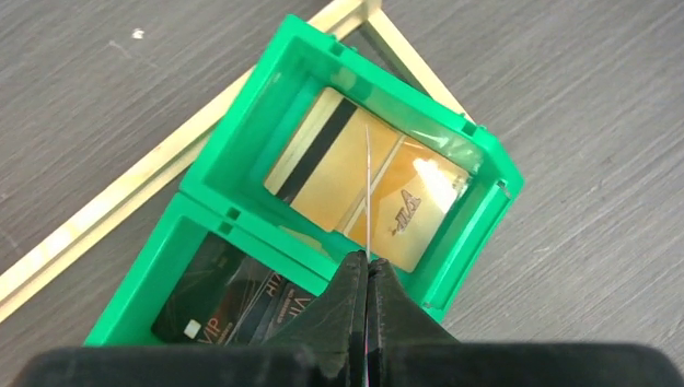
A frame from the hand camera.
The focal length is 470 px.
Query: please estimate depth for the surface at column 197, row 103
Result: 14 in.
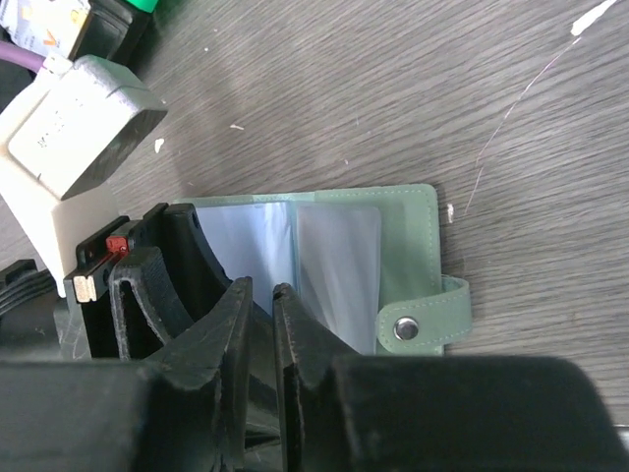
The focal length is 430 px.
Query: please estimate depth for the surface at column 139, row 91
Result: 5 in.
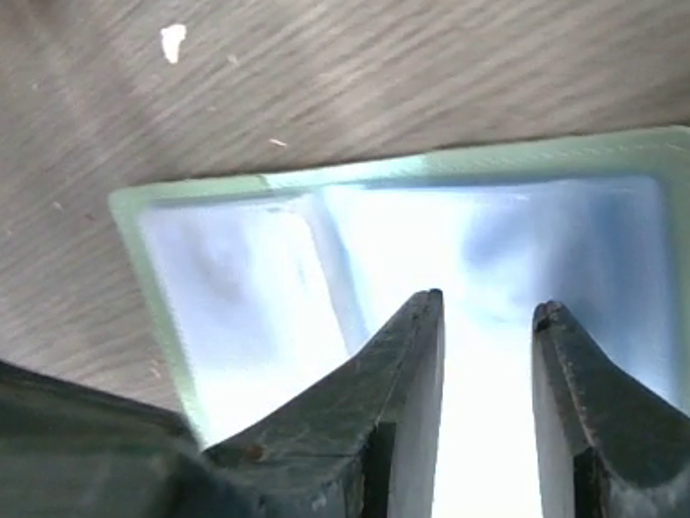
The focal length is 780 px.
Query: please estimate depth for the surface at column 678, row 260
Result: 5 in.
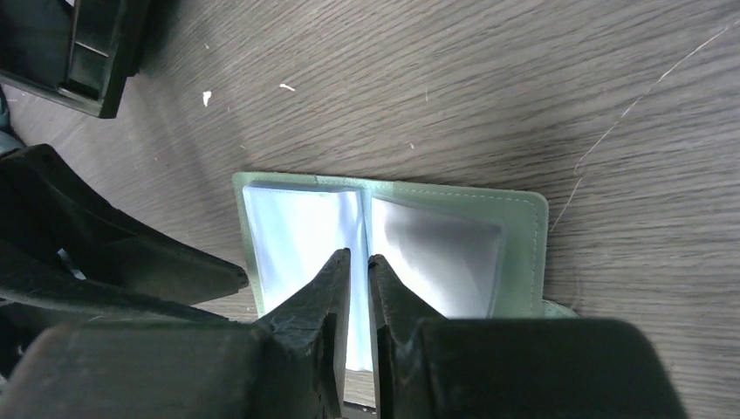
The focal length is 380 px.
Query: please estimate depth for the surface at column 687, row 95
Result: 4 in.
